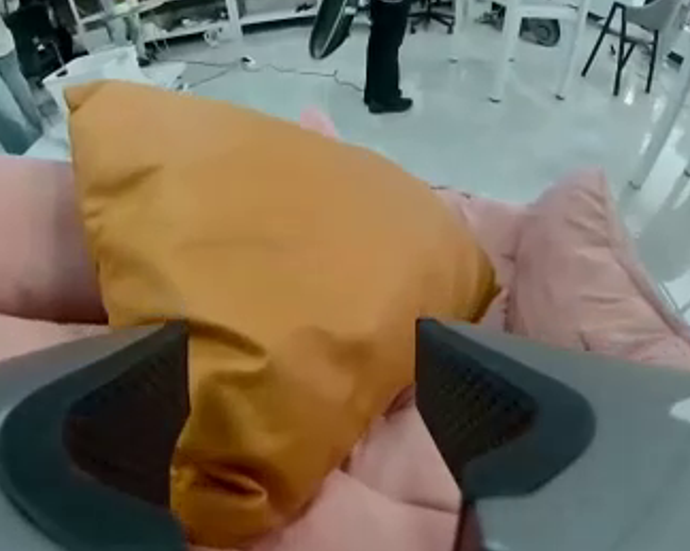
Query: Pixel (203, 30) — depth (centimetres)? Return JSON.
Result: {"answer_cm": 253.0}
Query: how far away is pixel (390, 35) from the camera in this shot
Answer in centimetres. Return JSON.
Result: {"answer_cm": 127.0}
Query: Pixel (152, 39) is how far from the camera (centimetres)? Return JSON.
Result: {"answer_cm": 243.1}
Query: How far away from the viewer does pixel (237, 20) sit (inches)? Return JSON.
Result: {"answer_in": 99.6}
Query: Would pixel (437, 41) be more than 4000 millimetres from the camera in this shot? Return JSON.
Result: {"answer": false}
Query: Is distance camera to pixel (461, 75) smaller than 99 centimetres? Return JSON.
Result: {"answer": false}
